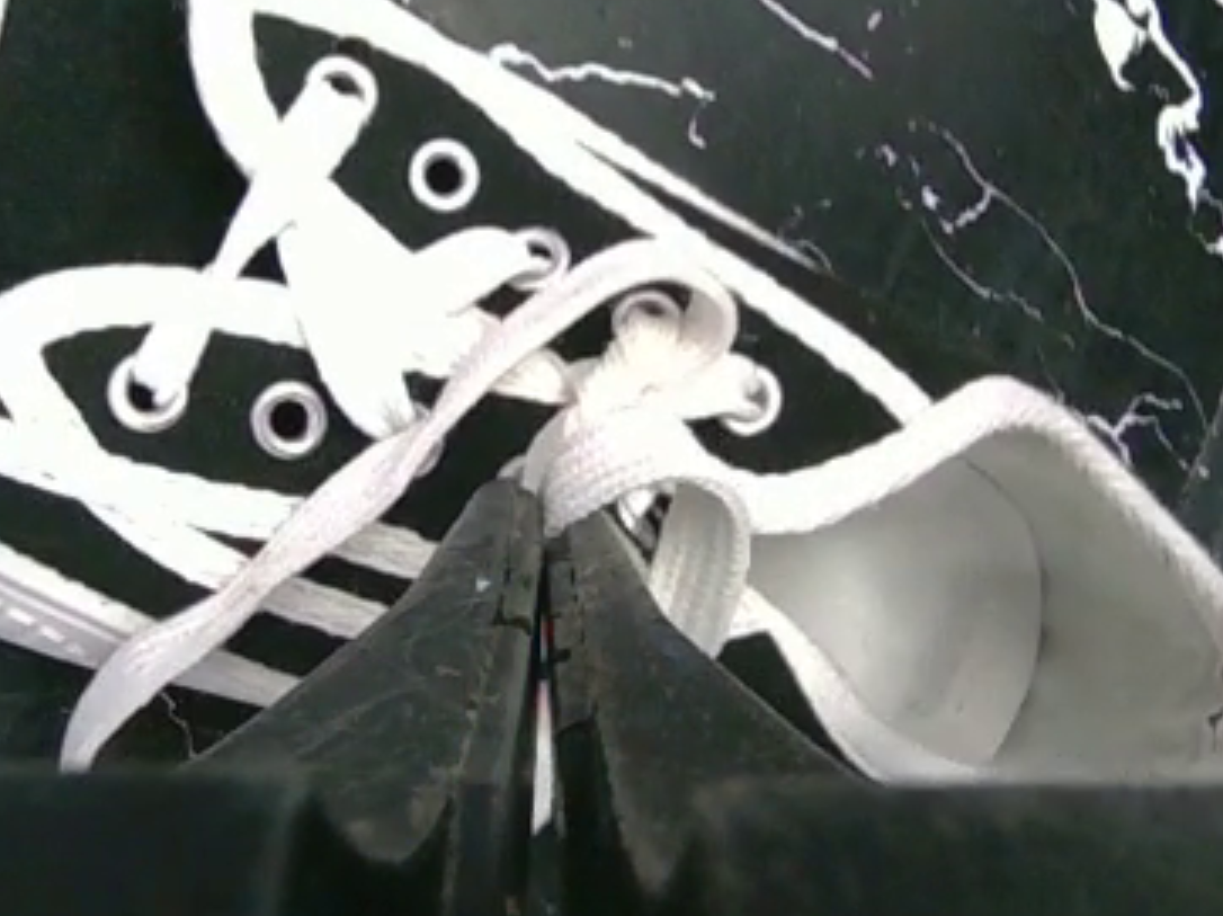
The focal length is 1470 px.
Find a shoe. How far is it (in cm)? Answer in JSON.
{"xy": [15, 214], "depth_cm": 15.7}
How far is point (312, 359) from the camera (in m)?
0.164
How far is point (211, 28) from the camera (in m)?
0.162
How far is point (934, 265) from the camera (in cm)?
28.9
